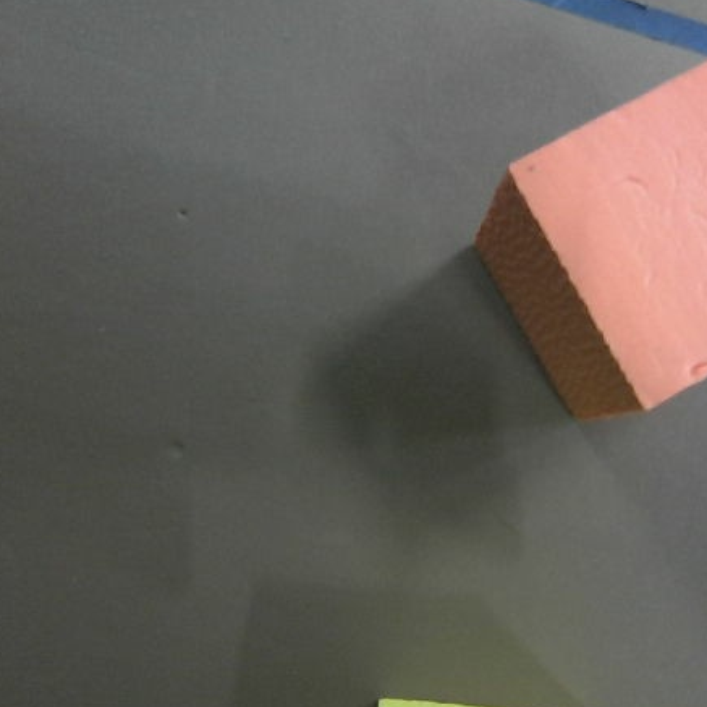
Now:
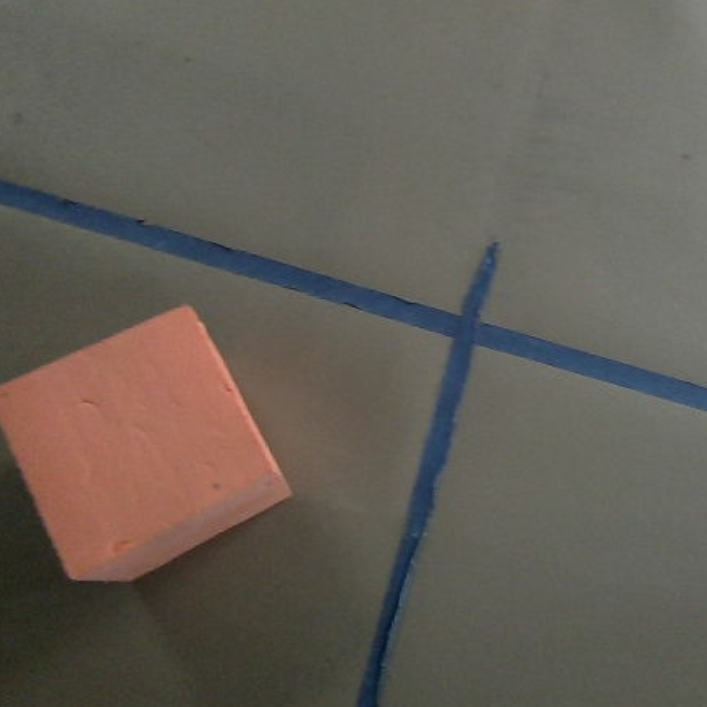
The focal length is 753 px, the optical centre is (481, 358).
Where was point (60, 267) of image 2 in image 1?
[442, 29]
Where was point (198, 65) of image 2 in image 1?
out of view
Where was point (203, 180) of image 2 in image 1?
out of view
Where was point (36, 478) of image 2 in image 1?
[586, 279]
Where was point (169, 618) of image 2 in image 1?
[625, 462]
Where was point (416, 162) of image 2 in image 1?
out of view
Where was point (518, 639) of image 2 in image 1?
out of view
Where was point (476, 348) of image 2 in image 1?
out of view
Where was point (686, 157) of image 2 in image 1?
out of view
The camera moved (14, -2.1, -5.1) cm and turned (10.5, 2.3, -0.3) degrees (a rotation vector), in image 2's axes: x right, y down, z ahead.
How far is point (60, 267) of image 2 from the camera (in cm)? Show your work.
Match in image 1: (442, 29)
Lens distortion: small
With the camera's turn undone = (442, 29) rotated by (-10.5, -2.3, 0.3) degrees = (416, 182)
Parallax in x = 416 - 60 = 356 px
Pixels from centre = 416 - 481 = -65 px
Depth = (focal length * move right - pixels from centre * move ahead) / parallax = (753 * 14 - (-65) * (-5.1)) / 356 = (10542 - 331.5) / 356 = 10210.5 / 356 = 28.7 cm
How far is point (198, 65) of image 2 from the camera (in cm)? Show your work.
Match in image 1: out of view, so can't triangulate
Depth by eye: about 31.8 cm
